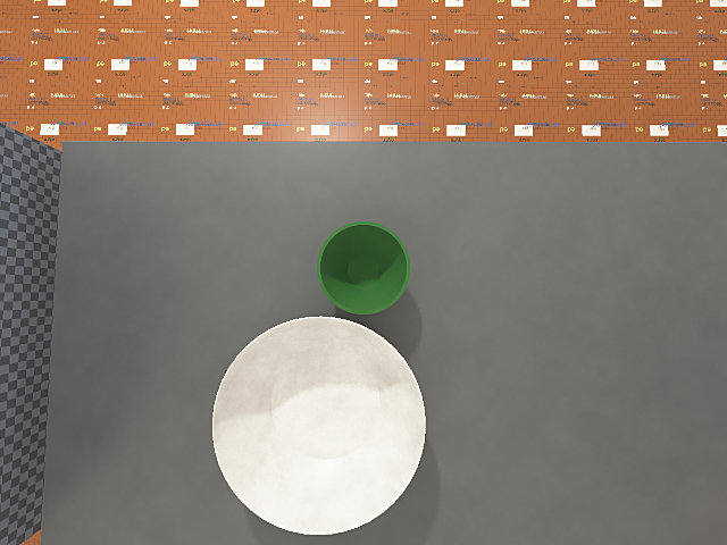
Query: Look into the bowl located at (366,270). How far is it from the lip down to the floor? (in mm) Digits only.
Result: 58
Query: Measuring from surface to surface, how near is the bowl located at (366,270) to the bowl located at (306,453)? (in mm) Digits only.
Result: 11
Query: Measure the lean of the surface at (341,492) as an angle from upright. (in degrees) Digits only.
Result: 37
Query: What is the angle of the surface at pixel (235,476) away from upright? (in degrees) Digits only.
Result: 18
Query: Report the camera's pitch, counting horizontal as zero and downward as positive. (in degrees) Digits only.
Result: 87
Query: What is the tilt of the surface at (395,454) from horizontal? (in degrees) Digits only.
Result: 55
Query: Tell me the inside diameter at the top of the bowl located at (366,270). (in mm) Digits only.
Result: 111
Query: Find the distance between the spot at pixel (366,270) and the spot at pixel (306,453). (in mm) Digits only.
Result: 272
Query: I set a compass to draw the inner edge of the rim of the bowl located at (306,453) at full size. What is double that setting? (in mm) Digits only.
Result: 254
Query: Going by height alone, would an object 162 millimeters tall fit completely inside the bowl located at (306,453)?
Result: no
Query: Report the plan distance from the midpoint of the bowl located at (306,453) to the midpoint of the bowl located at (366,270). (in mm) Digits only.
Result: 197
